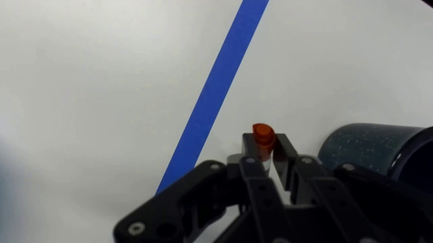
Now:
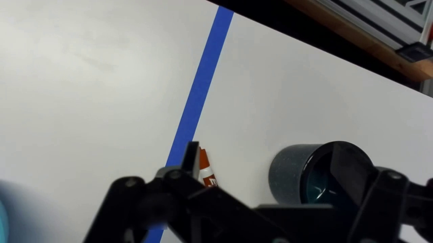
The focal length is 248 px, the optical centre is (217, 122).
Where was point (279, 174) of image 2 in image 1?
[339, 160]
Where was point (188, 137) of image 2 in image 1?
[222, 93]
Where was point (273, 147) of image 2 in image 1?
[330, 123]
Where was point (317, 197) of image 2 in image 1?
hidden
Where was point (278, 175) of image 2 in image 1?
[338, 161]
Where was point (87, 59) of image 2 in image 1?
out of view
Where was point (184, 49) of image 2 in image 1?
out of view
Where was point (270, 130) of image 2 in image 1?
[330, 100]
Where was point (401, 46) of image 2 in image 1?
out of view
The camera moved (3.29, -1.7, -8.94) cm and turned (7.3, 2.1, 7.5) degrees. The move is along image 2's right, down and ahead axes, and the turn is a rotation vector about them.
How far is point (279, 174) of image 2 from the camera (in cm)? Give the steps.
In image 1: (339, 160)
Lens distortion: small
With the camera's turn undone = (339, 160) rotated by (-7.3, -2.1, -7.5) degrees = (337, 176)
Disparity in x = 337 - 279 = 58 px
Pixels from centre = 337 - 217 = 120 px
Depth = (focal length × move right - pixels from centre × move ahead) / disparity = (248 × 3.29 - 120 × (-8.94)) / 58 = (815.92 - (-1072.8)) / 58 = 1888.72 / 58 = 32.6 cm
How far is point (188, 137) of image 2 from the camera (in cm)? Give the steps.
In image 1: (222, 93)
Lens distortion: small
With the camera's turn undone = (222, 93) rotated by (-7.3, -2.1, -7.5) degrees = (211, 125)
Disparity in x = 211 - 188 = 23 px
Pixels from centre = 211 - 217 = -6 px
Depth = (focal length × move right - pixels from centre × move ahead) / disparity = (248 × 3.29 - (-6) × (-8.94)) / 23 = (815.92 - 53.64) / 23 = 762.28 / 23 = 33.1 cm
